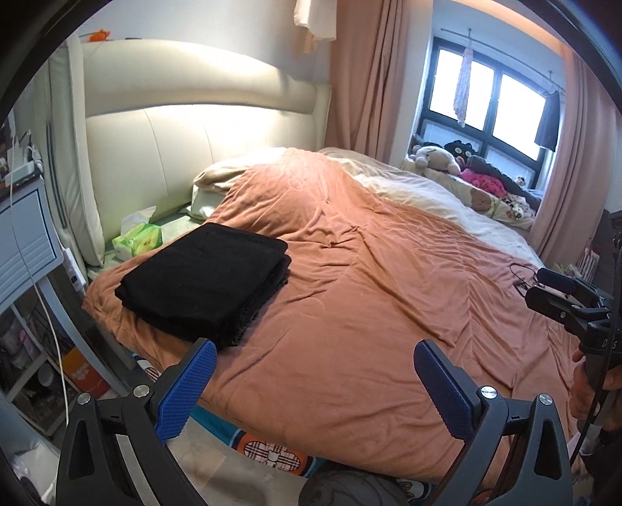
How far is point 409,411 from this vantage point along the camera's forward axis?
30.6cm

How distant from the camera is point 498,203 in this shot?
1.376 m

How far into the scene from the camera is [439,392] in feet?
0.271

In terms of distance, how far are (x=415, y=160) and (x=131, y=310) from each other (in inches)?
74.31

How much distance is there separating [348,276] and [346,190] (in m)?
0.528

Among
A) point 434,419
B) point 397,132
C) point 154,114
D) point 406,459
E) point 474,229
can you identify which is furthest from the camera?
point 397,132

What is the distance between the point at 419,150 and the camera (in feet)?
5.131

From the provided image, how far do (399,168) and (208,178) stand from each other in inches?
56.20

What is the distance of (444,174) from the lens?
1.479m

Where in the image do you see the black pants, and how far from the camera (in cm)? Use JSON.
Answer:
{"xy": [206, 282], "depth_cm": 36.4}

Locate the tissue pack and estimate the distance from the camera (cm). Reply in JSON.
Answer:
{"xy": [138, 239], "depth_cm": 49.8}

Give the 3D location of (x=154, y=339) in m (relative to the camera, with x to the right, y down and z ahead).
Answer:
(-0.268, 0.118, 0.328)

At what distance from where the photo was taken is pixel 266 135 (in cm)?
104.5

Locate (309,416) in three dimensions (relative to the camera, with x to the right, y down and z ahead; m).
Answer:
(-0.005, 0.204, 0.289)

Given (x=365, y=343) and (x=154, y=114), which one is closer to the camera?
(x=365, y=343)

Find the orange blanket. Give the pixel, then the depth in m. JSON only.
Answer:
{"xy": [369, 311], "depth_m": 0.500}

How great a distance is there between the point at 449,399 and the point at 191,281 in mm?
389

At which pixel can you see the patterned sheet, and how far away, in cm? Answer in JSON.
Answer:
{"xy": [268, 452], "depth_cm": 30.4}

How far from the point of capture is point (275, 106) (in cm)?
104.8

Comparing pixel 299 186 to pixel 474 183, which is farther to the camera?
pixel 474 183

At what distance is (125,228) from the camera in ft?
1.516
